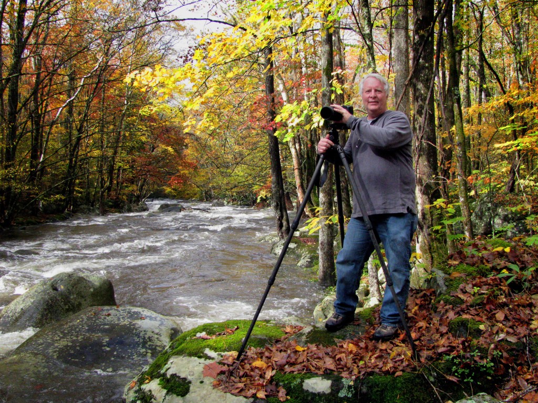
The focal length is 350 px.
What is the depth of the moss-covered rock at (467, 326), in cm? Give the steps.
Opposite edges: (448, 328), (482, 330)
Actual span: about 25.7 cm
Span in the image = sqrt((482 - 448)^2 + (330 - 328)^2) = 34 px
Depth = focal length * actual span / span in the image = 350 * 25.7 / 34 = 264.6 cm
